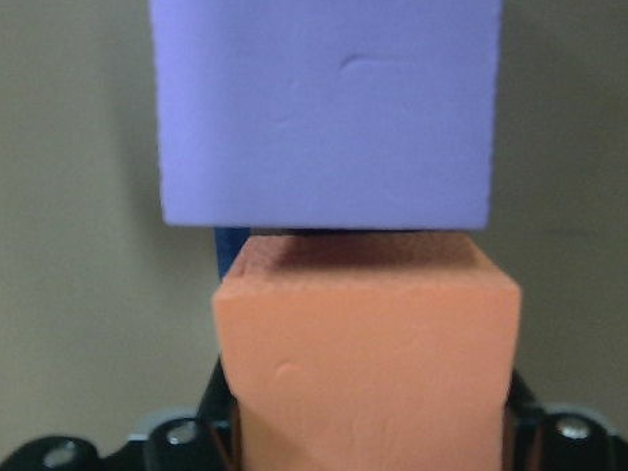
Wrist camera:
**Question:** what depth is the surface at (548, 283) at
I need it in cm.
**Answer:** Around 18 cm

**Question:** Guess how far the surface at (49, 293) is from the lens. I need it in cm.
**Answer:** Around 19 cm

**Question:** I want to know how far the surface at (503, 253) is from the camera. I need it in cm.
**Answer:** Around 18 cm

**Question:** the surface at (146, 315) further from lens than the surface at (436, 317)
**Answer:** Yes

